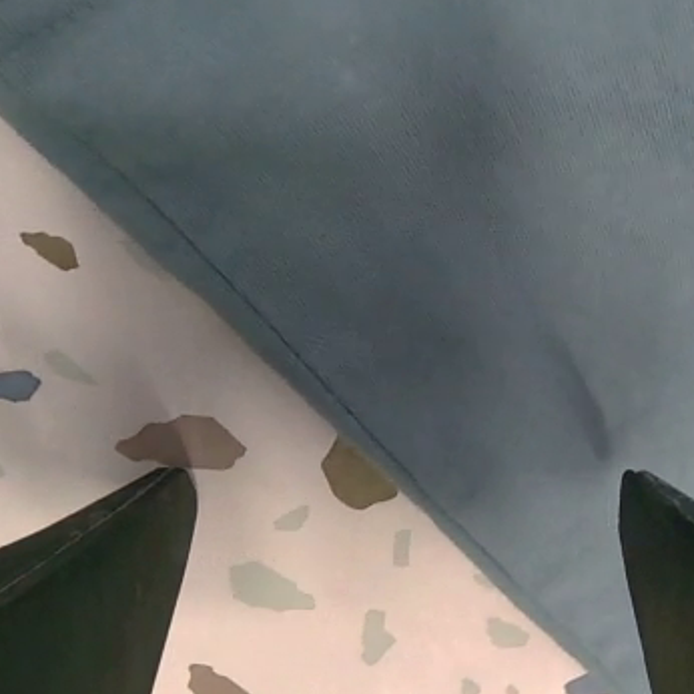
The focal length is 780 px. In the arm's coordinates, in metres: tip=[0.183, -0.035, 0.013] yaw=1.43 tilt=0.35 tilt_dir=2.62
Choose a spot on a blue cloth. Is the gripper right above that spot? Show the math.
Blue cloth: at (582, 177)
Where the gripper would land: (400, 469)
Offset right in the picture ≈ 0.031 m
Offset up in the picture ≈ 0.057 m
Picture right, in the arm's axes = (cos(yaw), sin(yaw)) = (cos(1.43), sin(1.43)) = (0.140, 0.990)
Picture up, in the arm's axes = (-sin(yaw), cos(yaw)) = (-0.990, 0.140)
Move = offset right × picture right + offset up × picture up = 0.031 × (0.140, 0.990) + 0.057 × (-0.990, 0.140) = (-0.052, 0.039) m
New position = tip + move = (0.183, -0.035) + (-0.052, 0.039) = (0.131, 0.004) m
Distance to move = √((-0.052)² + 0.039²) = 0.065 m
Lined up (within 0.02 m)? 0.065 ≥ 0.02, so no
